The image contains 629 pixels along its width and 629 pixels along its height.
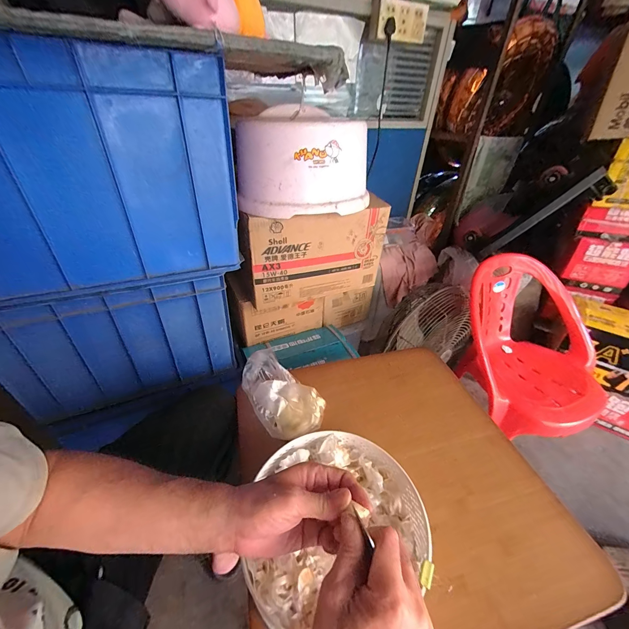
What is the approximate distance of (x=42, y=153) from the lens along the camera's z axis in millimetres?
482

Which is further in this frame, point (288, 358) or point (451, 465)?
point (288, 358)

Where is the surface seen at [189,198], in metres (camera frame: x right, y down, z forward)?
(-0.251, -0.234, 0.587)

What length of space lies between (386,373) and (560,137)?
132.6 cm

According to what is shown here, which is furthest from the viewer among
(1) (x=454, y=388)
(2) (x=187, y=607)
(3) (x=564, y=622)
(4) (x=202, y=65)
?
(2) (x=187, y=607)

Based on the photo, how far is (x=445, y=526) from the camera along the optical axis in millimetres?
423

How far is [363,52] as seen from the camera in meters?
0.915

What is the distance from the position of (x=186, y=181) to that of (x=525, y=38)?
1237 mm

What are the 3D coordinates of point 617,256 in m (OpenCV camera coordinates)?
(1.066, -0.206, 1.024)

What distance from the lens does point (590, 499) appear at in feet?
2.952

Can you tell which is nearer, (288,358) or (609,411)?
(288,358)

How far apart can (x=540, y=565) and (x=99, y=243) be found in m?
0.981

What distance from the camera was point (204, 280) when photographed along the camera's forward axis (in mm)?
650

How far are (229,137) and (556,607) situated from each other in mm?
813

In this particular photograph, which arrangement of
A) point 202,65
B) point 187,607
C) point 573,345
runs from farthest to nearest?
point 573,345, point 187,607, point 202,65

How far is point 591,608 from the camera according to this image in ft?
1.179

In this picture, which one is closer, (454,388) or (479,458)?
(479,458)

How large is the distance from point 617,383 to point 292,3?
1500 mm

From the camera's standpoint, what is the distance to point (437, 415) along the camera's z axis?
1.895 ft

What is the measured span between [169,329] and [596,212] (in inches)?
55.24

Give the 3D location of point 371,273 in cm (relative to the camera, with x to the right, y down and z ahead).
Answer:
(16.8, -12.2, 86.3)

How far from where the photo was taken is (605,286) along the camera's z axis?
109.1 centimetres

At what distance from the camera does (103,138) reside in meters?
0.482
